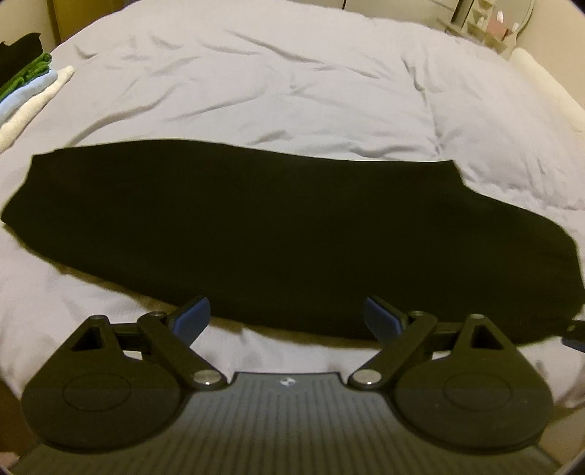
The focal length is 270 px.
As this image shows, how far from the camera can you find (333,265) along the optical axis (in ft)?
0.748

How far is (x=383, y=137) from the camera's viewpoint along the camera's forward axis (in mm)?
391

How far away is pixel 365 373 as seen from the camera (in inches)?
2.41

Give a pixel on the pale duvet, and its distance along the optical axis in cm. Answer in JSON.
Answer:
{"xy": [292, 91], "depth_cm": 41.9}

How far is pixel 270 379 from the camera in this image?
6.0 cm

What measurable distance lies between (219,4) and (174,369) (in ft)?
3.532

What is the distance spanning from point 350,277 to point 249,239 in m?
0.092

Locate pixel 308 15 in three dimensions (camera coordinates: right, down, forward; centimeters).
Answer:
(7.8, -74.3, 71.4)

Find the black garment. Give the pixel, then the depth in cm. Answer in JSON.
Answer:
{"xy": [285, 236], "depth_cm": 23.5}

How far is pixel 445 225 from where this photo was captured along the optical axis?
10.74 inches

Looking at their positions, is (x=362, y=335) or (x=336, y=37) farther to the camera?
(x=336, y=37)

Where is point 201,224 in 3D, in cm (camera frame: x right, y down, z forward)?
(-7.3, -0.6, 22.8)

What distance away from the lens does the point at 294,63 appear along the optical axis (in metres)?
0.475

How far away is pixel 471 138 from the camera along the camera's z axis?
40.2cm

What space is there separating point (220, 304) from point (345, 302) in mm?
99

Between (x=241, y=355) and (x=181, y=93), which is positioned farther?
(x=181, y=93)

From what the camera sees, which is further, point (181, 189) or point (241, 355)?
point (181, 189)

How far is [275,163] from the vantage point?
0.274 meters

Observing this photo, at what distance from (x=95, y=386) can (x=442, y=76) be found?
0.759 meters
